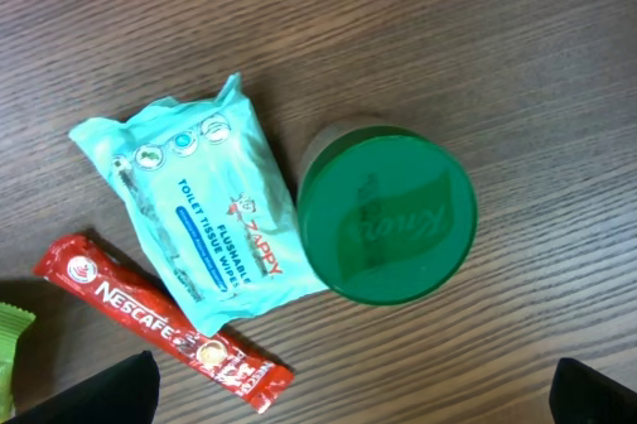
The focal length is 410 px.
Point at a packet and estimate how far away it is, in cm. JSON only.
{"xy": [76, 266], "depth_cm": 21.3}
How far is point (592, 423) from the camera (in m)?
0.08
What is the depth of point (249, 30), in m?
0.20
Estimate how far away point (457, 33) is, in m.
0.21
